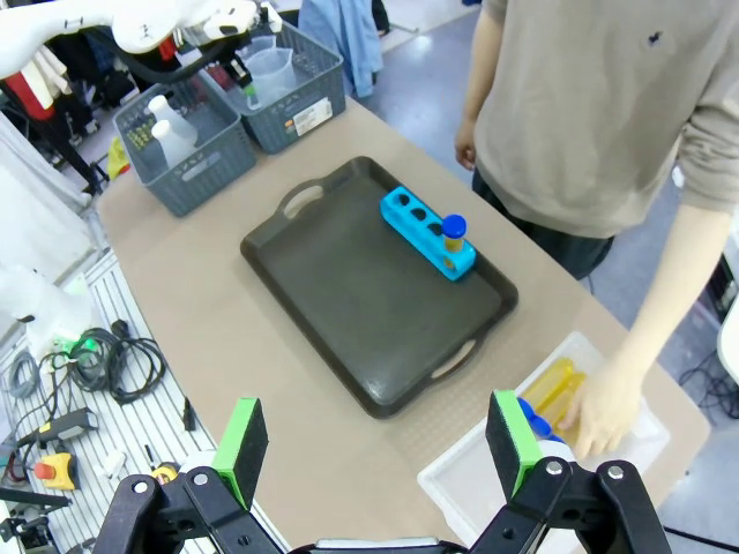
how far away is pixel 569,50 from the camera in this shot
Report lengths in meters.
roughly 0.443m
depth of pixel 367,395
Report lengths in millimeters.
roughly 585mm
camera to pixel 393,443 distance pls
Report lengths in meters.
roughly 0.560m
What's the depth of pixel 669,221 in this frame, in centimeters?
roughly 160.2cm
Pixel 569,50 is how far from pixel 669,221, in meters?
roughly 1.625m
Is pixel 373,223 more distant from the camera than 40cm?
yes
